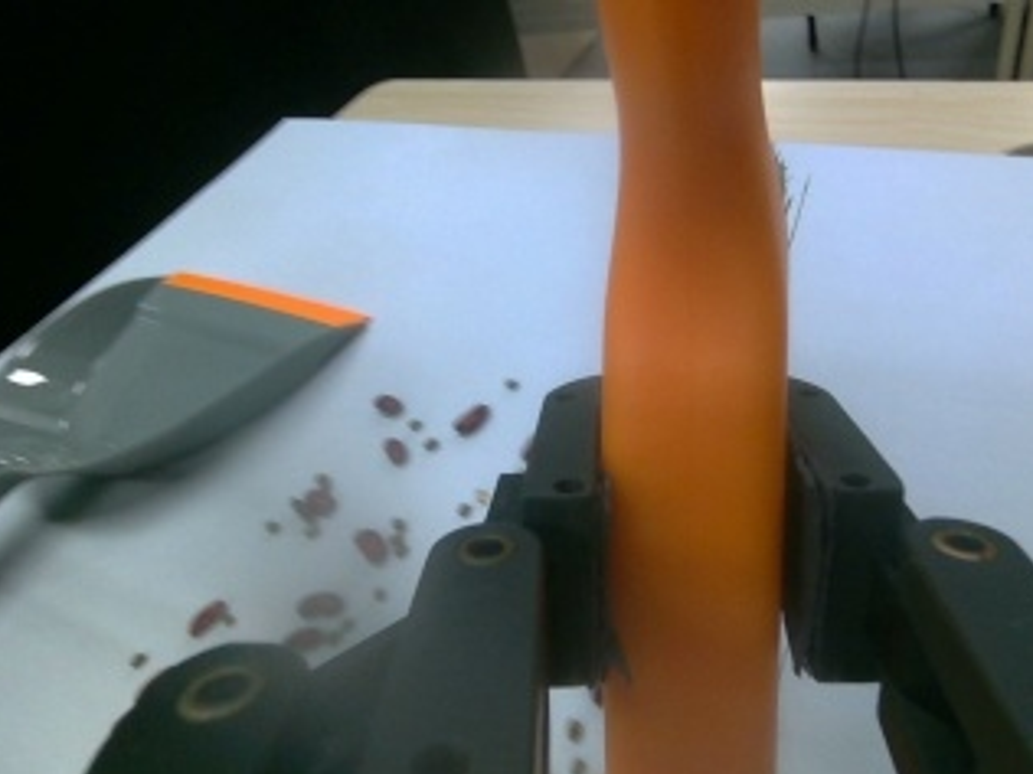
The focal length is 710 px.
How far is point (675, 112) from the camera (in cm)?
7.6
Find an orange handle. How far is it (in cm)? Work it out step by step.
Location: (697, 272)
Edges: (602, 392), (782, 391)
Size in the image = √((782 − 602)² + (392 − 391)²) = 180 px
Real size ≈ 2.1 cm
Depth = focal length × real size / size in the image = 710 × 2.1 / 180 = 8.3 cm
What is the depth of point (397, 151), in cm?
49.3
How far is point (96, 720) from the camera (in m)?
0.256
